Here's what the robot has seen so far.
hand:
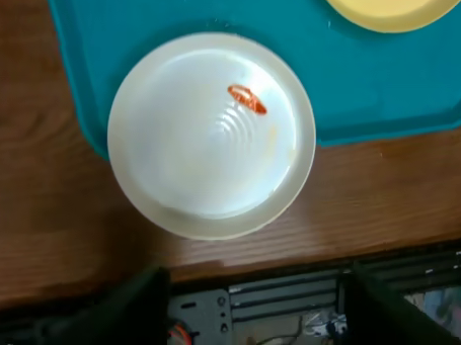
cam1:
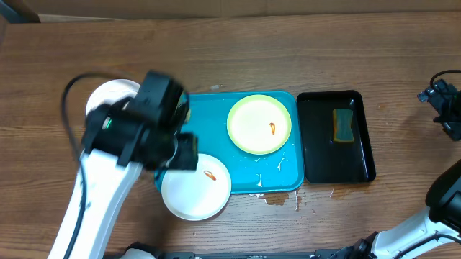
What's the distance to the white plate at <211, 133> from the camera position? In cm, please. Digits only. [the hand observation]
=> 31.7
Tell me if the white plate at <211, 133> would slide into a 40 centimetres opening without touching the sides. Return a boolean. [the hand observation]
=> True
